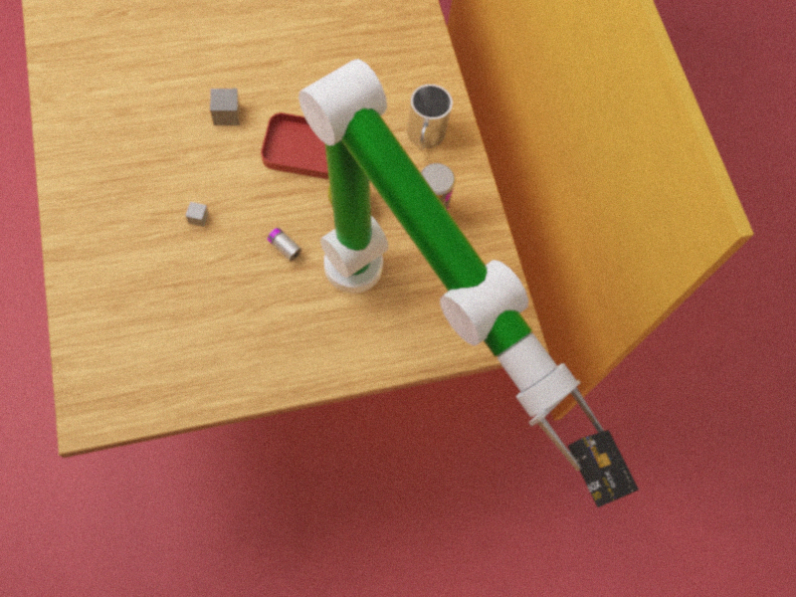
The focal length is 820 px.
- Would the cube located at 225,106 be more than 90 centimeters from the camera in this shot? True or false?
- true
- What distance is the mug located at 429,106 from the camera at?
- The distance from the camera to the mug located at 429,106 is 166 centimeters.
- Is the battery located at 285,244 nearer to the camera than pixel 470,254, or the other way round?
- In the depth comparison of pixel 470,254 and the battery located at 285,244, the closer one is pixel 470,254.
